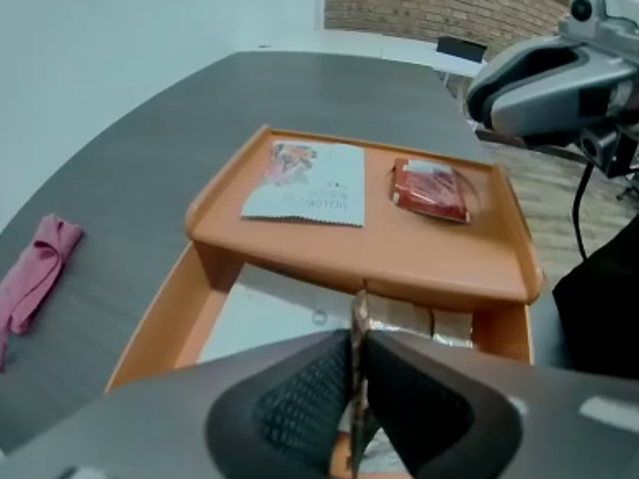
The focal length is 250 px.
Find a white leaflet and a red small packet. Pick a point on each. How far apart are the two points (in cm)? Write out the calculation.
White leaflet: at (304, 185), depth ~ 17.8 cm
Red small packet: at (430, 190), depth ~ 18.7 cm
Difference in the image plane ~ 9.5 cm
Depth difference = 18.7 - 17.8 = 0.9 cm
Total distance = sqrt(difference in the image plane**2 + depth difference**2) = sqrt(9.5**2 + 0.9**2) = 9.5 cm
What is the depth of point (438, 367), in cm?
6.5
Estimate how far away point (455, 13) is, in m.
1.243
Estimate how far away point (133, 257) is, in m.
0.204
